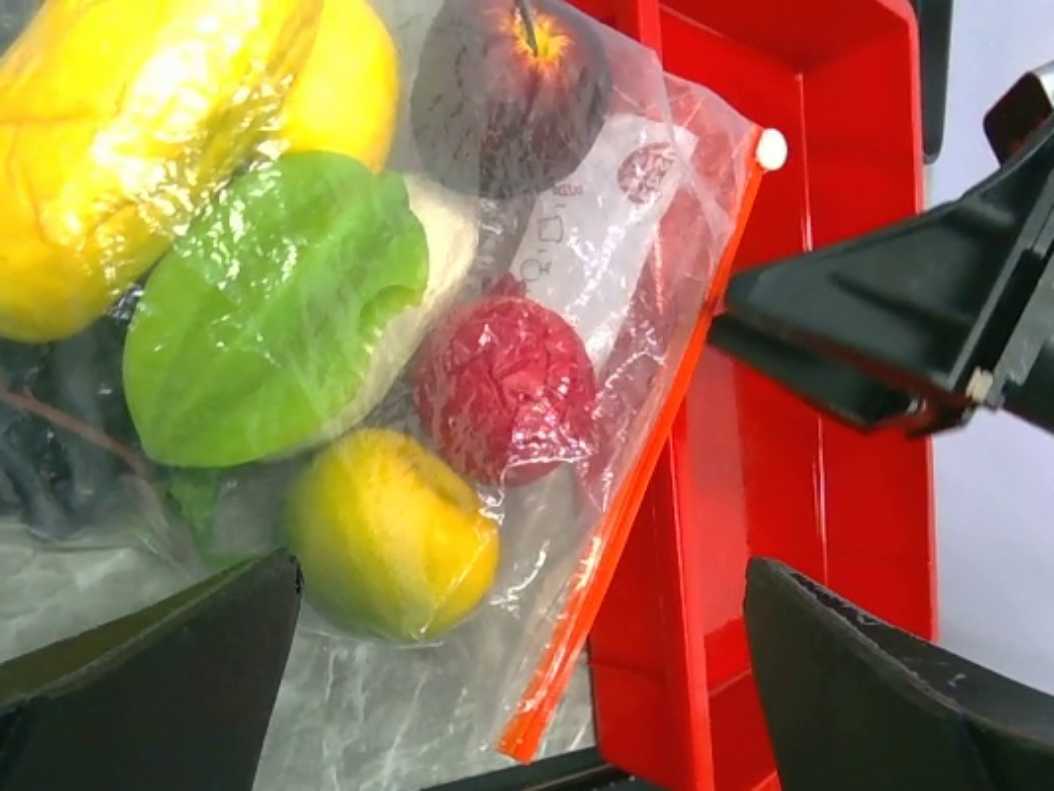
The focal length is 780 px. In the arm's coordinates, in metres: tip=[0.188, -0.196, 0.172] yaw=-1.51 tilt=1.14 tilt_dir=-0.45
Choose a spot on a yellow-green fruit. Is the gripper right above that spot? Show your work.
Yellow-green fruit: pixel (392, 538)
Spot straight below the gripper: (185, 536)
Error right in the picture ≈ 0.017 m
Error up in the picture ≈ 0.003 m
Picture right, in the arm's axes = (cos(yaw), sin(yaw)) = (cos(-1.51), sin(-1.51)) = (0.061, -0.998)
Picture up, in the arm's axes = (-sin(yaw), cos(yaw)) = (0.998, 0.061)
Move = error right * picture right + error up * picture up = 0.017 * (0.061, -0.998) + 0.003 * (0.998, 0.061) = (0.004, -0.017) m
New position = tip + move = (0.188, -0.196) + (0.004, -0.017) = (0.192, -0.213) m
Length of the move = sqrt(0.004^2 + (-0.017)^2) = 0.017 m
Lined up (within 0.02 m)? 0.017 < 0.02, so yes
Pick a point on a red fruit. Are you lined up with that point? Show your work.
Red fruit: pixel (503, 374)
Spot straight below the gripper: (185, 536)
Error right in the picture ≈ 0.042 m
Error up in the picture ≈ 0.049 m
Picture right, in the arm's axes = (cos(yaw), sin(yaw)) = (cos(-1.51), sin(-1.51)) = (0.061, -0.998)
Picture up, in the arm's axes = (-sin(yaw), cos(yaw)) = (0.998, 0.061)
Move = error right * picture right + error up * picture up = 0.042 * (0.061, -0.998) + 0.049 * (0.998, 0.061) = (0.051, -0.039) m
New position = tip + move = (0.188, -0.196) + (0.051, -0.039) = (0.239, -0.235) m
Length of the move = sqrt(0.051^2 + (-0.039)^2) = 0.064 m
Lined up (within 0.02 m)? 0.064 >= 0.02, so no
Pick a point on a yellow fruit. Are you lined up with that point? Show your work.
Yellow fruit: pixel (121, 109)
Spot straight below the gripper: (185, 536)
Error right in the picture ≈ -0.052 m
Error up in the picture ≈ 0.094 m
Picture right, in the arm's axes = (cos(yaw), sin(yaw)) = (cos(-1.51), sin(-1.51)) = (0.061, -0.998)
Picture up, in the arm's axes = (-sin(yaw), cos(yaw)) = (0.998, 0.061)
Move = error right * picture right + error up * picture up = -0.052 * (0.061, -0.998) + 0.094 * (0.998, 0.061) = (0.091, 0.058) m
New position = tip + move = (0.188, -0.196) + (0.091, 0.058) = (0.279, -0.138) m
Length of the move = sqrt(0.091^2 + 0.058^2) = 0.108 m
Lined up (within 0.02 m)? 0.108 >= 0.02, so no
